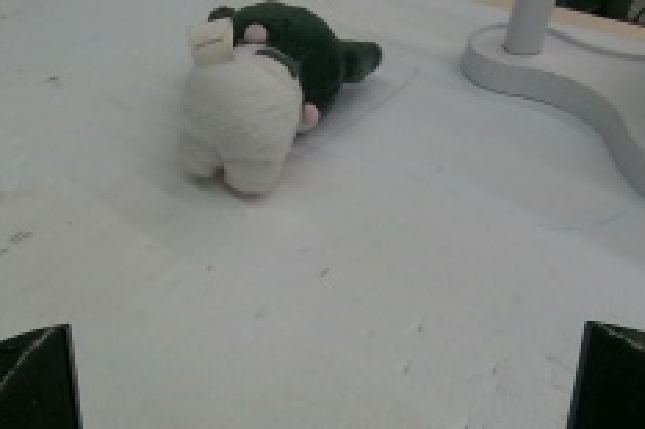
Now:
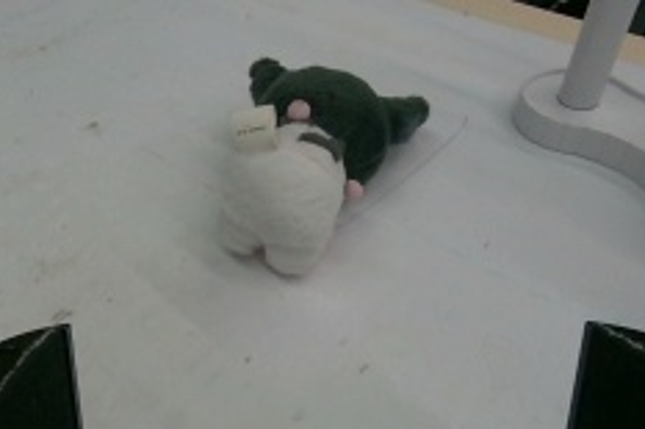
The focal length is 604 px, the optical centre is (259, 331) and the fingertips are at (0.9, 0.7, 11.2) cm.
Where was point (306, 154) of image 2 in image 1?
[263, 66]
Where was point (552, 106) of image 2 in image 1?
[498, 53]
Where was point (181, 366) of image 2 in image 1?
[142, 275]
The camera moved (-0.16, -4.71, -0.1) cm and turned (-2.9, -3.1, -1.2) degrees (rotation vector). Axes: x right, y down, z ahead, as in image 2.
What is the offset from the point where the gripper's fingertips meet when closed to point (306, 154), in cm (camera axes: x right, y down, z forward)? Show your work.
In image 1: (263, 66)
Lens distortion: small
Without the rotation = (263, 66) rotated by (2.9, 3.1, 1.2) degrees = (302, 29)
Parallax in y = 29 - 154 = -125 px
Pixels from centre = 29 - 331 = -302 px
Depth = (focal length * move down - pixels from centre * move ahead) / parallax = (604 * (-4.71) - (-302) * (-0.1)) / (-125) = (-2844.84 - 30.2) / (-125) = -2875.04 / (-125) = 23.0 cm
Right of the camera = (x - centre x) * depth / focal length = (306 - 259) * 23.0 / 604 = 1.8 cm
Down from the camera = (y - centre y) * depth / focal length = (154 - 331) * 23.0 / 604 = -6.7 cm
Offset = (right, down, depth) - fingertips = (1.8, -6.7, 23.0) - (0.9, 0.7, 11.2) = (0.9, -7.4, 11.8) cm
If I closed now, would that point be between the fingertips? no
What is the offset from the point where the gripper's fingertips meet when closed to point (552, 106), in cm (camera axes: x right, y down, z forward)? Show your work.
In image 1: (498, 53)
Lens distortion: small
Without the rotation = (498, 53) rotated by (2.9, 3.1, 1.2) degrees = (550, 13)
Parallax in y = 13 - 106 = -93 px
Pixels from centre = 13 - 331 = -318 px
Depth = (focal length * move down - pixels from centre * move ahead) / parallax = (604 * (-4.71) - (-318) * (-0.1)) / (-93) = (-2844.84 - 31.8) / (-93) = -2876.64 / (-93) = 30.9 cm
Right of the camera = (x - centre x) * depth / focal length = (552 - 259) * 30.9 / 604 = 15.0 cm
Down from the camera = (y - centre y) * depth / focal length = (106 - 331) * 30.9 / 604 = -11.5 cm
Offset = (right, down, depth) - fingertips = (15.0, -11.5, 30.9) - (0.9, 0.7, 11.2) = (14.1, -12.2, 19.7) cm
If I closed now, would that point be between the fingertips? no
